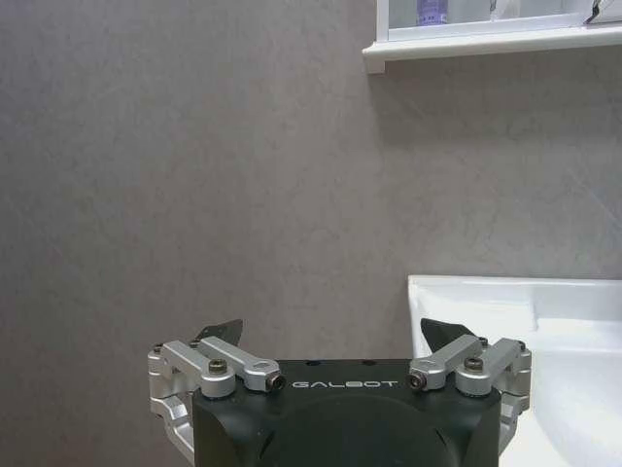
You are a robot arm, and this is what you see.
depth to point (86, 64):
22 cm
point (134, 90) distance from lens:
22 cm
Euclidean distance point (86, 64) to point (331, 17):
15 cm
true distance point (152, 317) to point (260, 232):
10 cm
